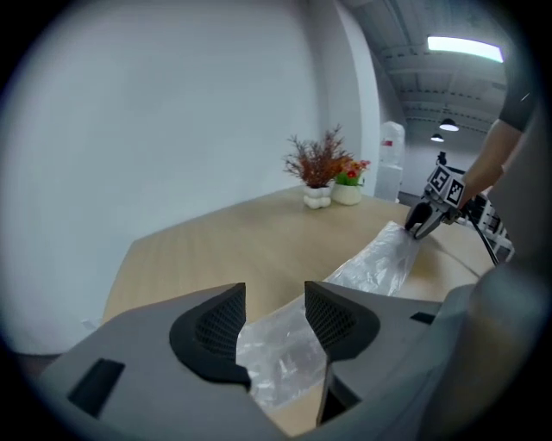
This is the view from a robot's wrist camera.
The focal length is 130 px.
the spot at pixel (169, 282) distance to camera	23.2 centimetres
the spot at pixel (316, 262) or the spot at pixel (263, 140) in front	the spot at pixel (316, 262)
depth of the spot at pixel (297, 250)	30.2 centimetres
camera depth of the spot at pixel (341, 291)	7.2 centimetres
